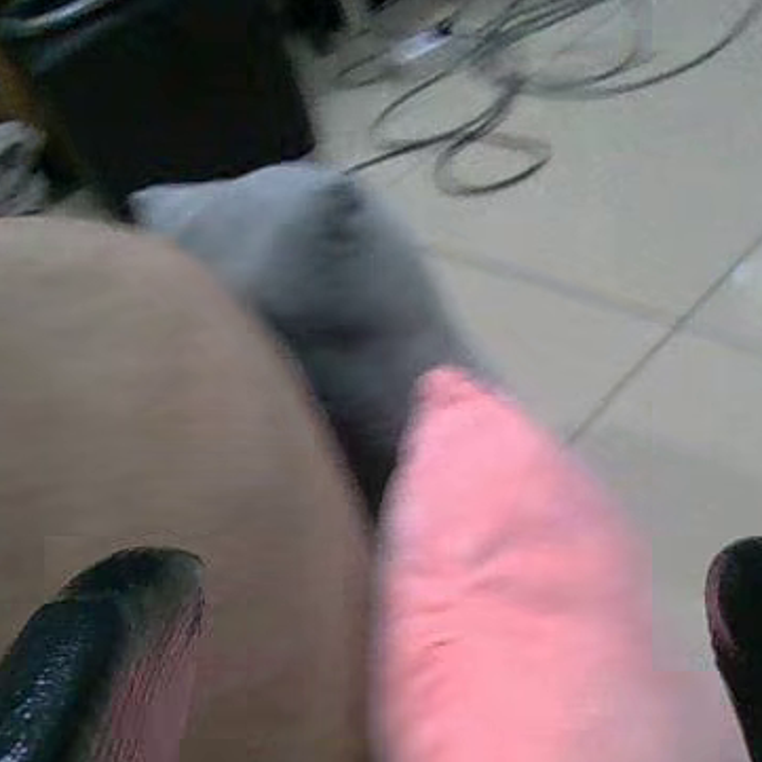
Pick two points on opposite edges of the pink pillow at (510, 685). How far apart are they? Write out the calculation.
Actual span: about 12.0 cm
Edges: (373, 700), (657, 670)
Apparent span = sqrt((657 - 373)^2 + (700 - 670)^2) = 286 px
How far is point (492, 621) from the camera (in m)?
0.35
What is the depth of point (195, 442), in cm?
40.0
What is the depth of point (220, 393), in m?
0.43
